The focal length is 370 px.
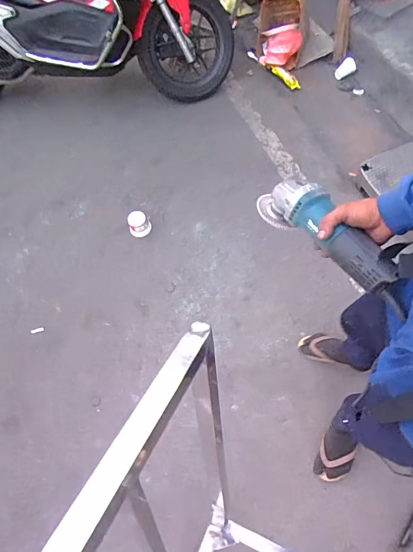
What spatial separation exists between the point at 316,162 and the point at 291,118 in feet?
1.168

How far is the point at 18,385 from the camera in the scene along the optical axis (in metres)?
1.309

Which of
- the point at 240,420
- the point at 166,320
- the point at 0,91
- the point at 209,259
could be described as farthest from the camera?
the point at 0,91

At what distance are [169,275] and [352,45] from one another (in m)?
1.611

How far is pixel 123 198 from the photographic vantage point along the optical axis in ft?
5.405

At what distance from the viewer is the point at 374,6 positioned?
193.7 cm

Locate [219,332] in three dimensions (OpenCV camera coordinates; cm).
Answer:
(4.9, 21.0, 139.2)

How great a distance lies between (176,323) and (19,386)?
0.593 meters

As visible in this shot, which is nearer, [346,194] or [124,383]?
[124,383]

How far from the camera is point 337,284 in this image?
144.9cm

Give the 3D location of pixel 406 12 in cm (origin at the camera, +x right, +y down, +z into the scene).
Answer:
(100.3, -131.8, 189.1)

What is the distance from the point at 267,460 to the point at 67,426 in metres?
0.663

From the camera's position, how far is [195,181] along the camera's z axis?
168.3 cm

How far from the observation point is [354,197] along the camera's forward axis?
154.2cm

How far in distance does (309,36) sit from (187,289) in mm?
1572

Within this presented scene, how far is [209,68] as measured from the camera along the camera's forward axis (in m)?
1.910

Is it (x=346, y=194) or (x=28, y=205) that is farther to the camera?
(x=28, y=205)

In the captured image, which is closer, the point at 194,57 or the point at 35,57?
the point at 35,57

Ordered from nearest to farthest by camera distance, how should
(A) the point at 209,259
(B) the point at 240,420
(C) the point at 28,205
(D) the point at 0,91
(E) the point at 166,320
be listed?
(B) the point at 240,420
(E) the point at 166,320
(A) the point at 209,259
(C) the point at 28,205
(D) the point at 0,91

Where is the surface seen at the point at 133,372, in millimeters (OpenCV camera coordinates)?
(-259, 341, 1319)

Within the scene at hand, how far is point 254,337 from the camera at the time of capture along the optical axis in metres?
1.399

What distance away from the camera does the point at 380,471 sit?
108.4 centimetres

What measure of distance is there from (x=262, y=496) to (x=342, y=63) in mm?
2092
